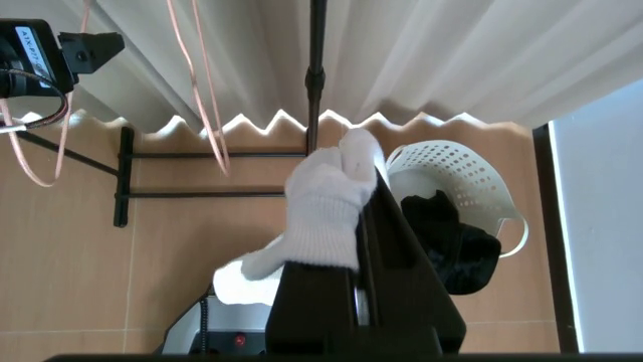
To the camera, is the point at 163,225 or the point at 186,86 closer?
the point at 186,86

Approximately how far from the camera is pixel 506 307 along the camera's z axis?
51.54 inches

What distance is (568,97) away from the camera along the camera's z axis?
1.13 m

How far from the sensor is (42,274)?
1.24 metres

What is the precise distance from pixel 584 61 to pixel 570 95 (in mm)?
245

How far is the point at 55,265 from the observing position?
1251 mm

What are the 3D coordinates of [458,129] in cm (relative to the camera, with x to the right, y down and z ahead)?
(60.3, -23.6, 143.2)

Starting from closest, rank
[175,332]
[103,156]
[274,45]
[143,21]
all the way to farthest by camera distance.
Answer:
[143,21] < [274,45] < [175,332] < [103,156]

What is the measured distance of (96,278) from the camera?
1.25m

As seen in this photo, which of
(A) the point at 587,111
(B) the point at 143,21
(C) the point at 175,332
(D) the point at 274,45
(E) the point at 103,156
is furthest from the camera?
(E) the point at 103,156

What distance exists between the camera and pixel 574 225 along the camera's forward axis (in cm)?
123.0

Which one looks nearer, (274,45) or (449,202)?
(274,45)

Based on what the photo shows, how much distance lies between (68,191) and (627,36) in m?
1.89

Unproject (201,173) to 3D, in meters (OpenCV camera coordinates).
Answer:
(-0.496, -0.039, 1.342)

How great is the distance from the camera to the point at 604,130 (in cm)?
109.4

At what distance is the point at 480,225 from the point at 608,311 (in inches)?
19.54

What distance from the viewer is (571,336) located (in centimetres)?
124.1

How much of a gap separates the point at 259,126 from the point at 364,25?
0.67 meters

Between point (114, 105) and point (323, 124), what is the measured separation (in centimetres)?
76.9

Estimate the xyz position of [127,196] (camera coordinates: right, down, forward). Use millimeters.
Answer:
(-775, 55, 1286)

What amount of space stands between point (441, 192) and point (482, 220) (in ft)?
0.73

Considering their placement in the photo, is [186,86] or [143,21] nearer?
[143,21]

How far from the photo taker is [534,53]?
857 mm
